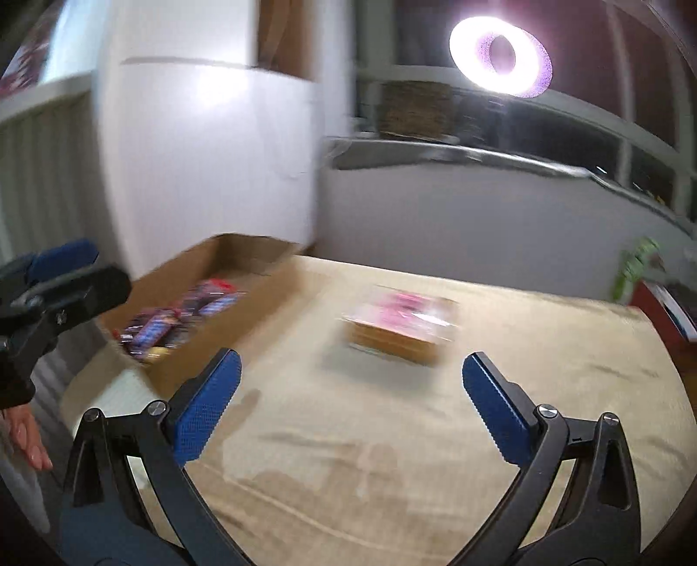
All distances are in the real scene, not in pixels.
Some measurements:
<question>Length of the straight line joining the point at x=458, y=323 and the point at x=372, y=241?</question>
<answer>Estimated: 57.7 cm.</answer>
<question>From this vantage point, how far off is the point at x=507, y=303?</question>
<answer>It's roughly 32.3 cm from the lens.</answer>
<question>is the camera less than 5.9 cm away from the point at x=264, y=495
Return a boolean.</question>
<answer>False</answer>
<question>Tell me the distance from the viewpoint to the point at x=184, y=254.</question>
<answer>It's roughly 33.7 cm from the lens.</answer>
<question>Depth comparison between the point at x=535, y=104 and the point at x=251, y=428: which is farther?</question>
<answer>The point at x=535, y=104 is farther.</answer>
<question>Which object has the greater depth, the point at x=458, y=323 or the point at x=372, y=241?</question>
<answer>The point at x=372, y=241 is further away.</answer>
